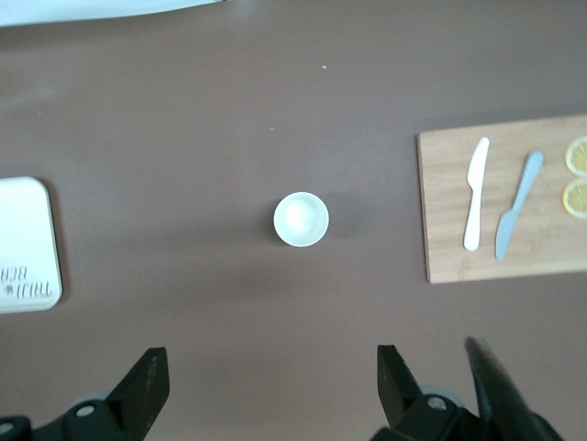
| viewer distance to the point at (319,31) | 55.0 cm |
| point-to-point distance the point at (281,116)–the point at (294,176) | 9.8 cm |
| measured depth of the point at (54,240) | 59.1 cm |
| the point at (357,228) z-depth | 56.9 cm |
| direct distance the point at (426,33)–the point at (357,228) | 31.9 cm |
